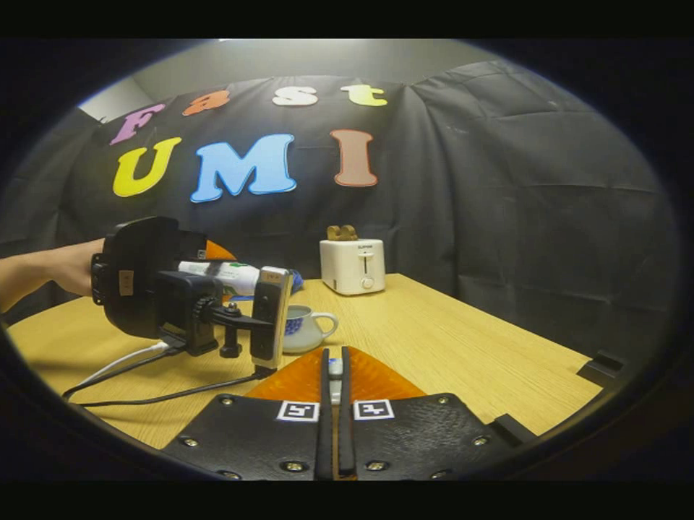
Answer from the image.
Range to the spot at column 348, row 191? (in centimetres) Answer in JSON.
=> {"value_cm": 75.8}
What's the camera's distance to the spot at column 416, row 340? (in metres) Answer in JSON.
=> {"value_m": 0.301}
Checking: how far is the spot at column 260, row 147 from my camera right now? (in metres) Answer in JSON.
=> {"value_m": 0.662}
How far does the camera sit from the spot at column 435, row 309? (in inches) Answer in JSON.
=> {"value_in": 16.7}
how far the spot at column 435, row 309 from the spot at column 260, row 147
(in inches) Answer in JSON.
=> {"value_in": 29.9}
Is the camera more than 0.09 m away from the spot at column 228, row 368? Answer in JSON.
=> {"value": true}
